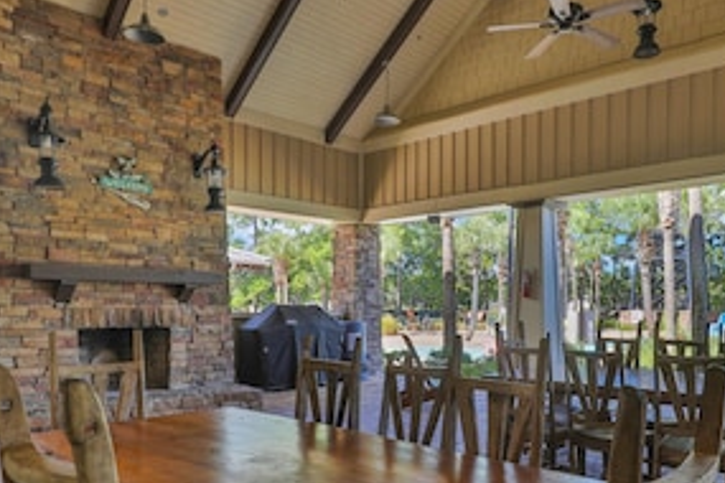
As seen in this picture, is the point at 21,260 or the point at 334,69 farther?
the point at 334,69

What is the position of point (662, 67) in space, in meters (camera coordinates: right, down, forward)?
(3.21, -1.80, 6.76)

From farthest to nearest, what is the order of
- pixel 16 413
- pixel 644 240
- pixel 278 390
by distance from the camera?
pixel 644 240, pixel 278 390, pixel 16 413

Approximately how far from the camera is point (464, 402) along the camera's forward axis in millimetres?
2241

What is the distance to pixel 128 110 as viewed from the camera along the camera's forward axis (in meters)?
6.91

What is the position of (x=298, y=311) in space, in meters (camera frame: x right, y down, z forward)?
(-0.89, 1.07, 9.03)

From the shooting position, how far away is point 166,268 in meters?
6.89

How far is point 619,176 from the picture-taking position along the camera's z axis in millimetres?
7034

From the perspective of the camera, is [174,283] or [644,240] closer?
[174,283]

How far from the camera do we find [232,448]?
2.16 m

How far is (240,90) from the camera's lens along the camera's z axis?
813 cm

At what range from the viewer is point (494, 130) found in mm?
8410

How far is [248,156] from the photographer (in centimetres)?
864

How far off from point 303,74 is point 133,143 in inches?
104

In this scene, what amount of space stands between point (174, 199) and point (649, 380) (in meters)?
5.17

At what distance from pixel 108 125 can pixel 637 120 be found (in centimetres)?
565

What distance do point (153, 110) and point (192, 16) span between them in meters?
1.12

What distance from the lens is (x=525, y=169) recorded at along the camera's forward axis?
7995mm

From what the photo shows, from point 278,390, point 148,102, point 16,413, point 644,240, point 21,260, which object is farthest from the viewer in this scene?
point 644,240

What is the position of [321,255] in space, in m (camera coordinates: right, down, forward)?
(-1.13, 0.54, 18.56)

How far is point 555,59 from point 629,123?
49.4 inches

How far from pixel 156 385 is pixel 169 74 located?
343cm

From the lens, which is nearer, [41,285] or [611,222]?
[41,285]
